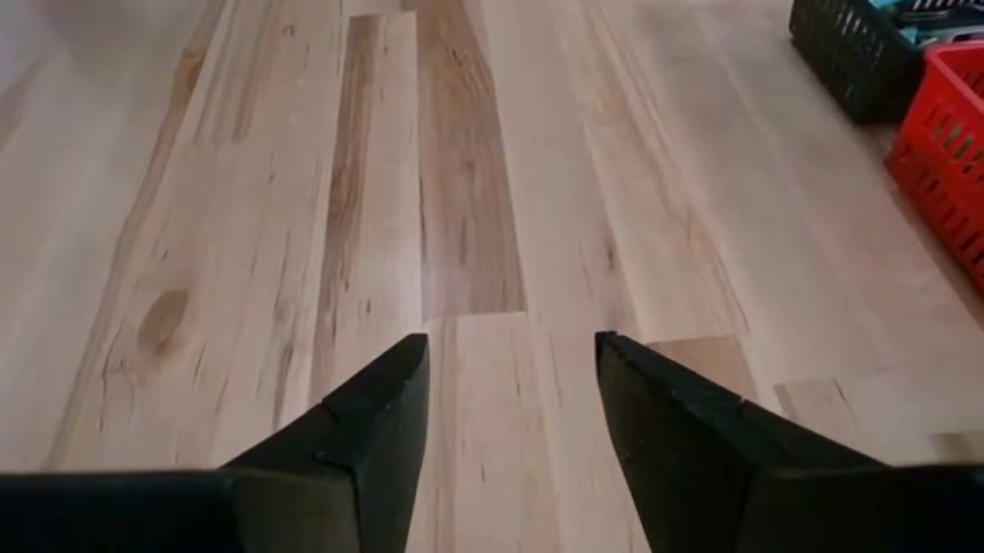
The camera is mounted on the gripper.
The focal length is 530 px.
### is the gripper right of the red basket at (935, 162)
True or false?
False

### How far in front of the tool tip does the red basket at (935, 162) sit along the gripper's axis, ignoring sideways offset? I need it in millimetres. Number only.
131

